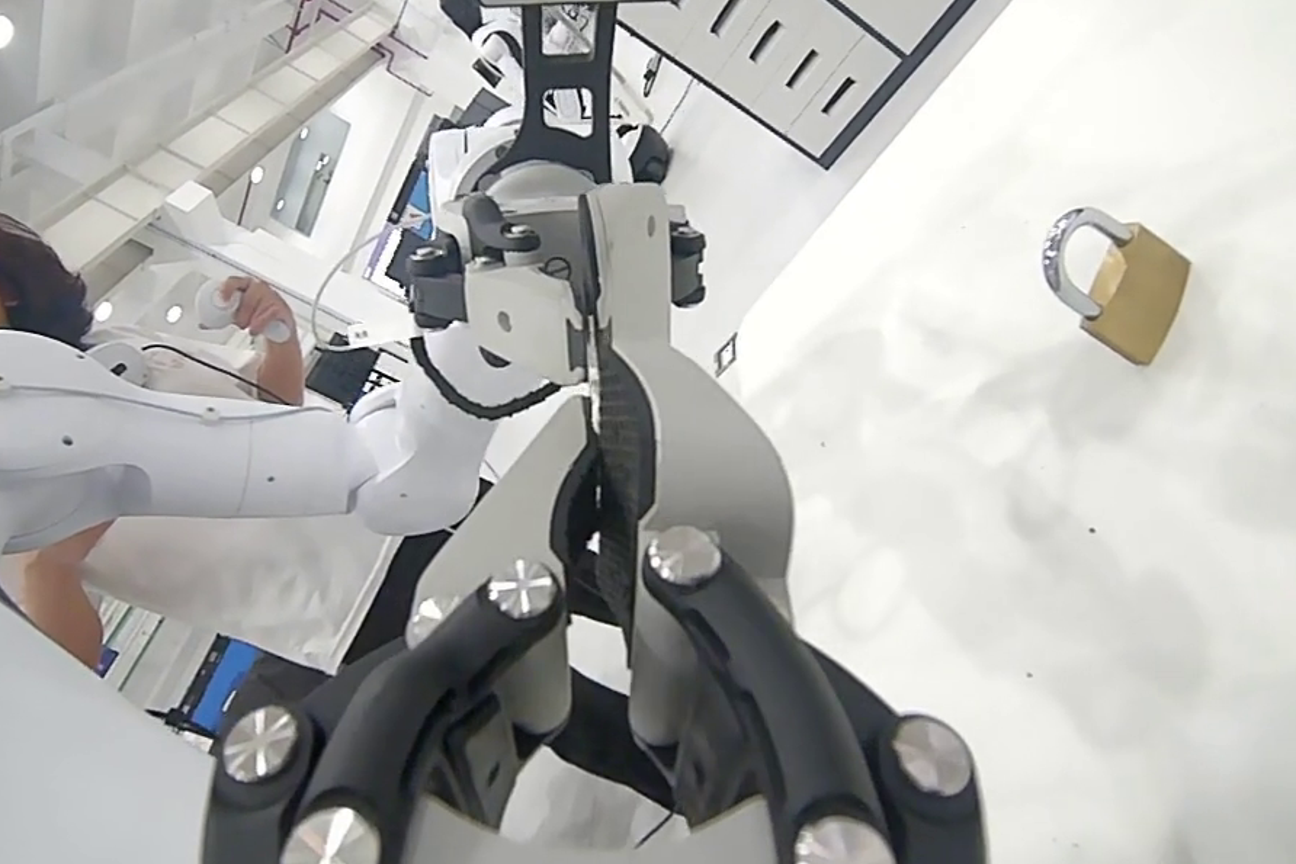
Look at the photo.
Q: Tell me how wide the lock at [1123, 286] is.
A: It measures about 4.5 centimetres.
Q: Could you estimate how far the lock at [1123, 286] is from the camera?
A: Close to 25.2 centimetres.
